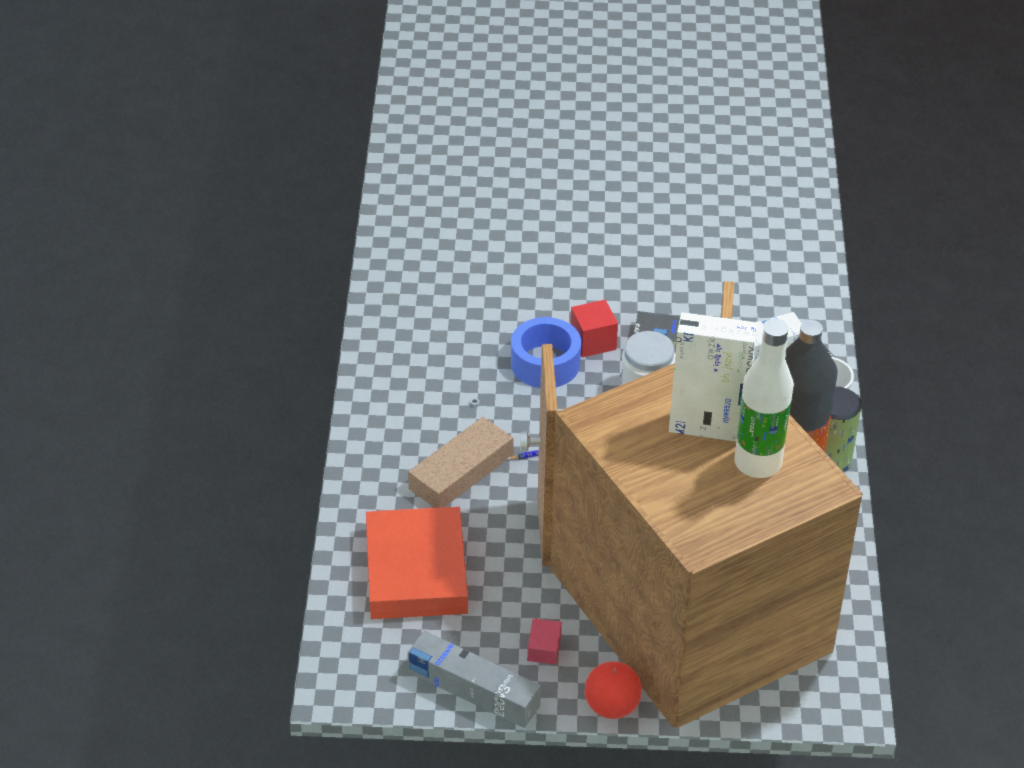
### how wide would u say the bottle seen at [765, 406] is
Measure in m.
about 0.06 m

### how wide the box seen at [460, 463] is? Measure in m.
about 0.07 m

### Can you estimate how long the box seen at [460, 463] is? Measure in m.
about 0.16 m

